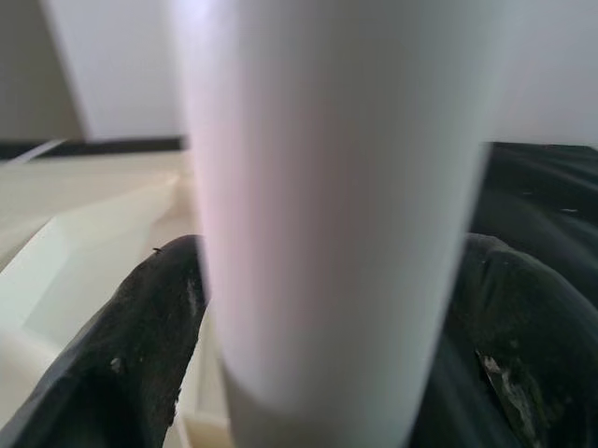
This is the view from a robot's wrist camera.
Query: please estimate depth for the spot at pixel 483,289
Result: 76 mm
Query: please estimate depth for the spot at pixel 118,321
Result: 61 mm
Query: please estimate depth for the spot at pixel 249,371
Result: 66 mm
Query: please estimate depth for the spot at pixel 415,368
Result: 74 mm
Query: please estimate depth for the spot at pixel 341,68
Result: 47 mm
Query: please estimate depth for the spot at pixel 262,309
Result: 61 mm
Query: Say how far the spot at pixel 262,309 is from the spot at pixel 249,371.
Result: 13 mm
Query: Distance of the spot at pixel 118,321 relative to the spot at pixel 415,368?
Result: 55 mm
